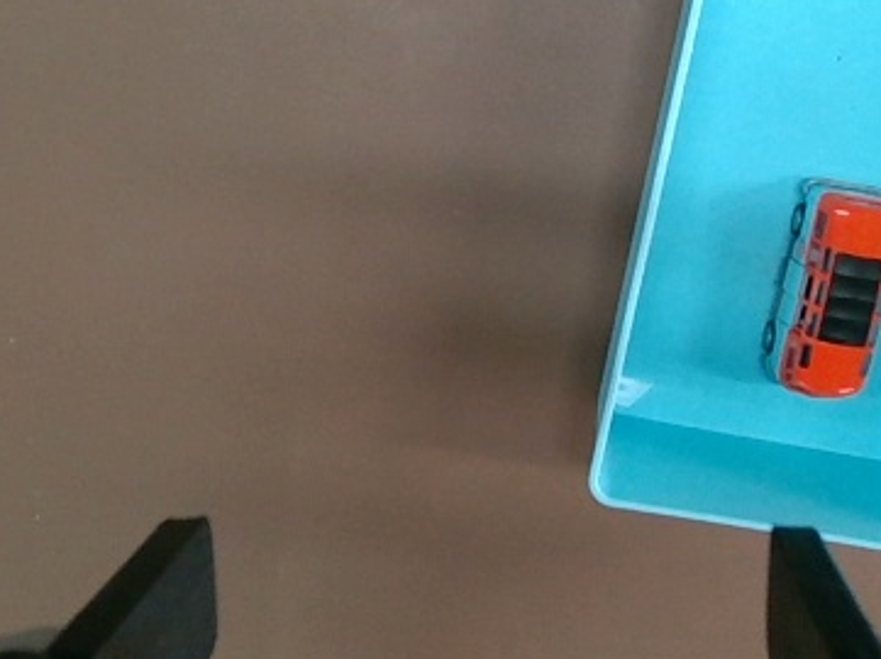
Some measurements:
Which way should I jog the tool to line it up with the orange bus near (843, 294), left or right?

Right.

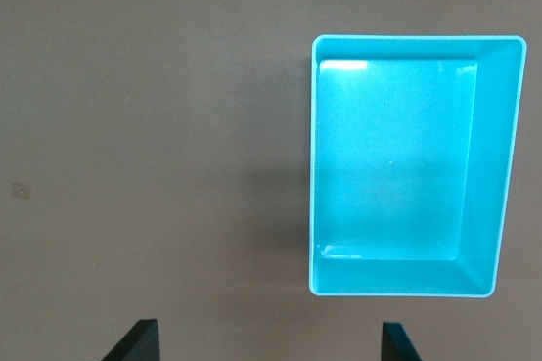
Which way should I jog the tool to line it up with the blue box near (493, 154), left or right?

Right.

